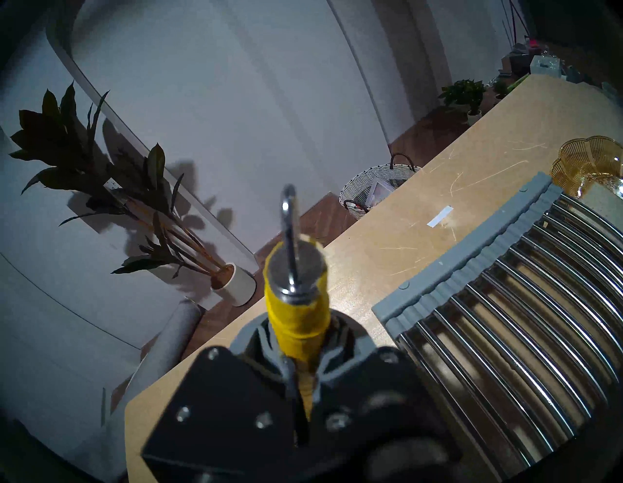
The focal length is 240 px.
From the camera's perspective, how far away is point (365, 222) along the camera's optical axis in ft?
1.283

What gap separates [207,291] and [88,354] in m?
1.136

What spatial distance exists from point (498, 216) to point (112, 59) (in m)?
1.694

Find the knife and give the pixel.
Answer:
(296, 311)

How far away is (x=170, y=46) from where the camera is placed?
1.053 meters

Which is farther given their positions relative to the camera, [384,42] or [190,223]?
[384,42]

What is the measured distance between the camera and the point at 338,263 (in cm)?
36.5

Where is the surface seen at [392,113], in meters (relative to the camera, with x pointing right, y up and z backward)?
(0.695, 1.017, -1.802)

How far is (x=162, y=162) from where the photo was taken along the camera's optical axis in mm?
1110

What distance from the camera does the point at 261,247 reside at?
6.227 ft

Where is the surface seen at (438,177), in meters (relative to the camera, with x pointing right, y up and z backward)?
(0.218, 0.103, -0.372)

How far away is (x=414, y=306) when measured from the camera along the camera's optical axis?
0.184 m

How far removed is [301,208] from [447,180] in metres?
1.539

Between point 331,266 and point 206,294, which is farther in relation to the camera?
point 206,294

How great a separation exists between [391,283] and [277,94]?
4.836 feet

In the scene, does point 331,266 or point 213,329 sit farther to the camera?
point 213,329

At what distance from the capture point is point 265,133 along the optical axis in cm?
149.1

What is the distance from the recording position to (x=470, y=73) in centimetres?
166.8
